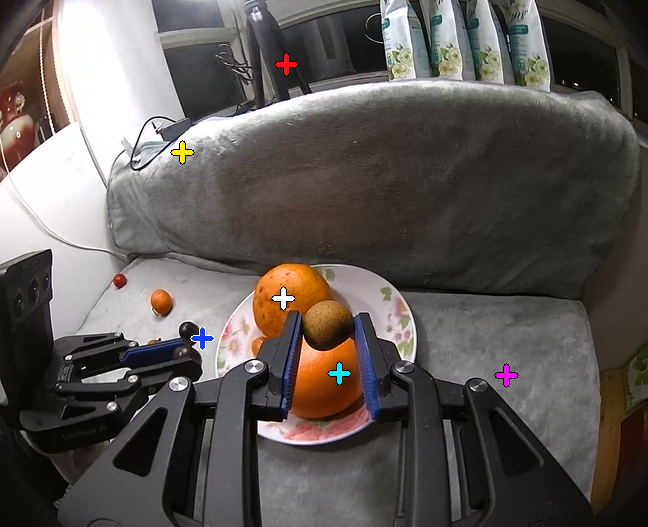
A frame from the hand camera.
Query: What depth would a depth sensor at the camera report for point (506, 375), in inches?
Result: 5.8
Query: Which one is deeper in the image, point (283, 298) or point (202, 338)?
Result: point (202, 338)
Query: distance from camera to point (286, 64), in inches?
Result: 10.0
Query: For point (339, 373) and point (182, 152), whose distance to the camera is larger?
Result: point (182, 152)
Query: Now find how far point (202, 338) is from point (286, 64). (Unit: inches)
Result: 14.2
